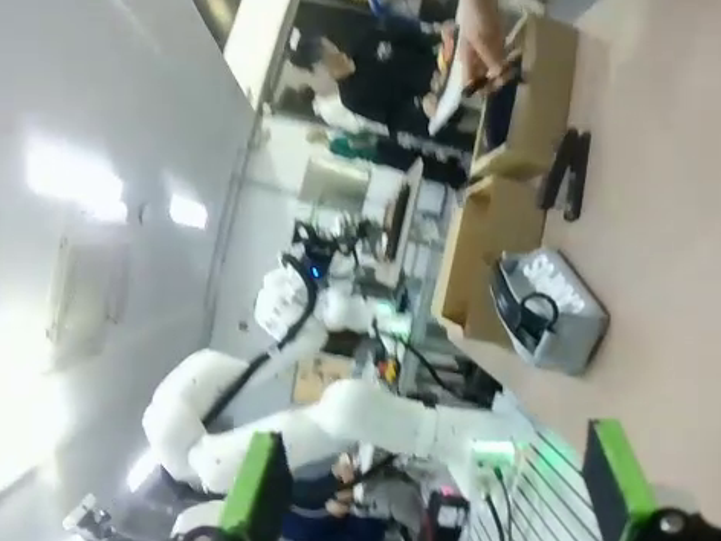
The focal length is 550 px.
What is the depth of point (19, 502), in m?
2.226
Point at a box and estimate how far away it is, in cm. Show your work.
Location: (498, 219)
Edges: (467, 338), (510, 181)
Size in pixels = √((510 - 467)² + (338 - 181)²) = 163 px
Actual size ≈ 23.4 cm
Depth = focal length × actual size / size in pixels = 550 × 23.4 / 163 = 79.0 cm
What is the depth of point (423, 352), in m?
2.698
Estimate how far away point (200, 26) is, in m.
3.506
